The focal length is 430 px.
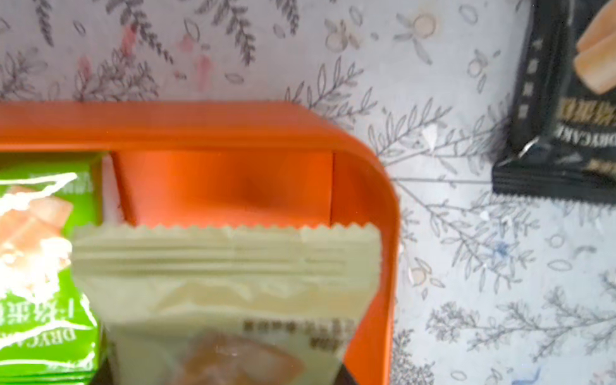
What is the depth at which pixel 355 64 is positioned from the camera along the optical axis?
6.43 inches

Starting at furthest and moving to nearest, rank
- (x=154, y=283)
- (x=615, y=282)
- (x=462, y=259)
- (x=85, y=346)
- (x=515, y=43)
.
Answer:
(x=615, y=282) > (x=462, y=259) > (x=515, y=43) > (x=85, y=346) > (x=154, y=283)

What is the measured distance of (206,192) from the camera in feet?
0.525

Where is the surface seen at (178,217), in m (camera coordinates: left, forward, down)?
(0.050, 0.160, 0.009)

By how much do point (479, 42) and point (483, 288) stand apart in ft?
0.321

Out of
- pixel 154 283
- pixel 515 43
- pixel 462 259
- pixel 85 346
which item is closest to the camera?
pixel 154 283

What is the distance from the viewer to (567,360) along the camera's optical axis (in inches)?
9.18

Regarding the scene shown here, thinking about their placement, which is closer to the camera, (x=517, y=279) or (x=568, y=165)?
(x=568, y=165)

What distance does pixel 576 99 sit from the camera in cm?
17.3

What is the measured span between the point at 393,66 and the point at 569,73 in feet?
0.194

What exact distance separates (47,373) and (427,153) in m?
0.156

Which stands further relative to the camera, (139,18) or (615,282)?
(615,282)

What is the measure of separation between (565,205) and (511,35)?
7.3 cm

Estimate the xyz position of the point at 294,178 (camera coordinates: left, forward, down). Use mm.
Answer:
(7, 168, -6)

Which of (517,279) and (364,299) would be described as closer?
(364,299)

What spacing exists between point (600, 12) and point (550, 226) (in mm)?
82

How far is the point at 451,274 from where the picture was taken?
0.203 metres

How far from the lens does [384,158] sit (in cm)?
17.8

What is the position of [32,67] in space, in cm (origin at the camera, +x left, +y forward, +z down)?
(9.7, 13.1, -4.1)

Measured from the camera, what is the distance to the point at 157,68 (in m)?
0.143

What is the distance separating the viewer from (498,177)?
180 mm

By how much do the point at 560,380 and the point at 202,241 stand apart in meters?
0.221

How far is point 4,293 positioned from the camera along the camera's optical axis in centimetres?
12.0
